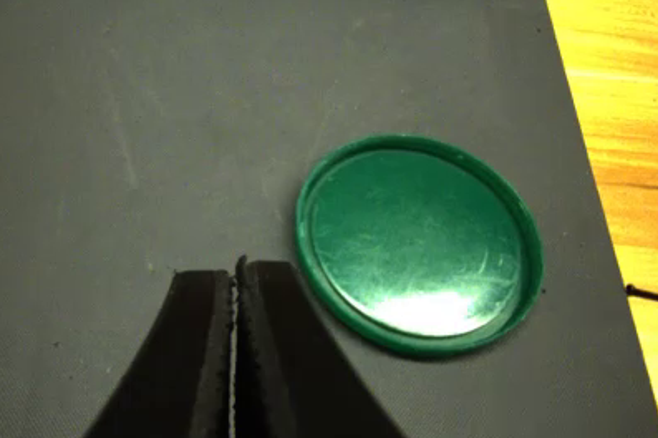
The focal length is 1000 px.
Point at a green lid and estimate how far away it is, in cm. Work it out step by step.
Pixel: (420, 236)
Edges: (295, 247), (541, 247)
Size in the image = 541 − 295 = 246 px
Actual size ≈ 7.2 cm
Distance from the camera = focal length × actual size ÷ size in the image = 1000 × 7.2 ÷ 246 = 29.3 cm
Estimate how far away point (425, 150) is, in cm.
31.9
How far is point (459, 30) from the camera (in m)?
0.367
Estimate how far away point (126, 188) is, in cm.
31.2
